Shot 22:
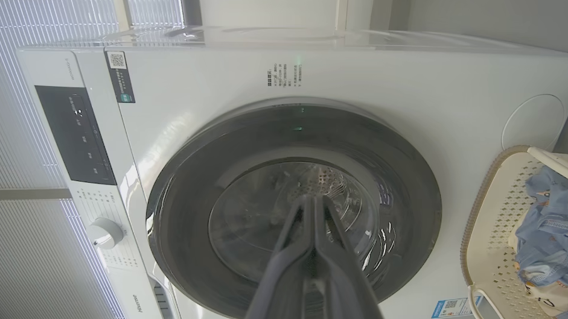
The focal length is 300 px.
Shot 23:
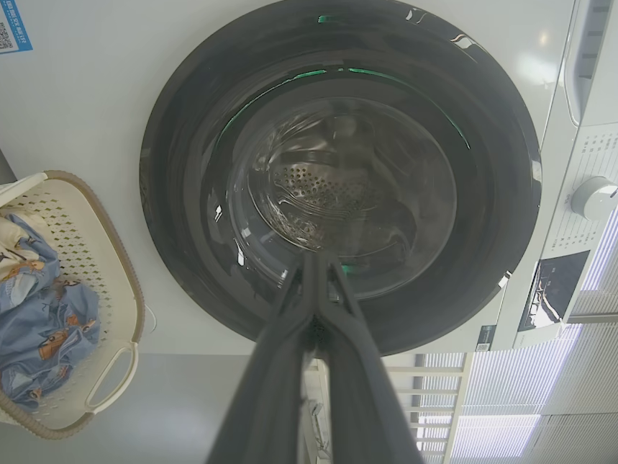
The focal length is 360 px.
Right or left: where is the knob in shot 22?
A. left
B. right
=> A.
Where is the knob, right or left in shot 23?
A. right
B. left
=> A.
